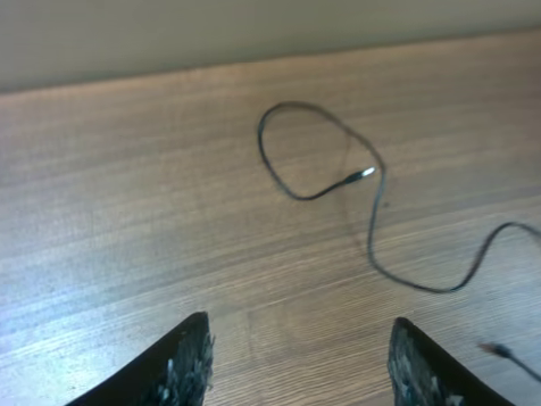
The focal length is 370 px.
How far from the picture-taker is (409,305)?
361 millimetres

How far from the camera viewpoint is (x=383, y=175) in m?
0.404

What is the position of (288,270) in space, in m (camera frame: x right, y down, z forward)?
(0.018, 0.067, 0.369)

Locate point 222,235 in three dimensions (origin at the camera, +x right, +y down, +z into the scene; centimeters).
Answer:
(-4.7, 3.3, 37.7)

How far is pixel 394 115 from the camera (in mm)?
431

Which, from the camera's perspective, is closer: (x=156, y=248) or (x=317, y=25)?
(x=156, y=248)

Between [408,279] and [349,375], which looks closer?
[349,375]

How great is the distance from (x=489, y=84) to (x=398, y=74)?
123mm

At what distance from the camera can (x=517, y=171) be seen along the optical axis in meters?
0.414

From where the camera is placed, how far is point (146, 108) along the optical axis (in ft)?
1.377

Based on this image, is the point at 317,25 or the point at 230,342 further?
the point at 317,25

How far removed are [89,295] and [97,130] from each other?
172 mm

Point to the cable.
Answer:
(372, 230)

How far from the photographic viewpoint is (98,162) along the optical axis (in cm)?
39.8

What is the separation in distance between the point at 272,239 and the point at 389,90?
23.6cm

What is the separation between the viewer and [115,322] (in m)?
0.348

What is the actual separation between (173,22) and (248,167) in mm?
165

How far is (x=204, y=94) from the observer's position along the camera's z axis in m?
0.428
